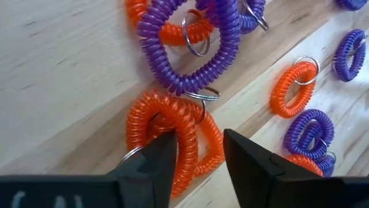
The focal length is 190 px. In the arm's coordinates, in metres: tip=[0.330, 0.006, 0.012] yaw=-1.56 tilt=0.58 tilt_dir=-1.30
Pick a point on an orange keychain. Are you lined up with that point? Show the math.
Orange keychain: pixel (193, 142)
Where the gripper would land: (198, 136)
Offset right in the picture ~ -0.010 m
Offset up in the picture ~ 0.002 m
Picture right, in the arm's axes = (cos(yaw), sin(yaw)) = (cos(-1.56), sin(-1.56)) = (0.011, -1.000)
Picture up, in the arm's axes = (-sin(yaw), cos(yaw)) = (1.000, 0.011)
Move = offset right * picture right + offset up * picture up = -0.010 * (0.011, -1.000) + 0.002 * (1.000, 0.011) = (0.002, 0.010) m
Goal = tip + move = (0.330, 0.006) + (0.002, 0.010) = (0.332, 0.016) m
Length of the move = sqrt(0.002**2 + 0.010**2) = 0.010 m
Lined up (within 0.02 m)? 0.010 < 0.02, so yes
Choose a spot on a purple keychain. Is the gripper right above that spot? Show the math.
Purple keychain: pixel (222, 54)
Where the gripper would land: (198, 136)
Offset right in the picture ~ 0.000 m
Offset up in the picture ~ 0.046 m
Picture right, in the arm's axes = (cos(yaw), sin(yaw)) = (cos(-1.56), sin(-1.56)) = (0.011, -1.000)
Picture up, in the arm's axes = (-sin(yaw), cos(yaw)) = (1.000, 0.011)
Move = offset right * picture right + offset up * picture up = 0.000 * (0.011, -1.000) + 0.046 * (1.000, 0.011) = (0.046, 0.001) m
Goal = tip + move = (0.330, 0.006) + (0.046, 0.001) = (0.376, 0.007) m
Length of the move = sqrt(0.046**2 + 0.001**2) = 0.046 m
Lined up (within 0.02 m)? 0.046 >= 0.02, so no
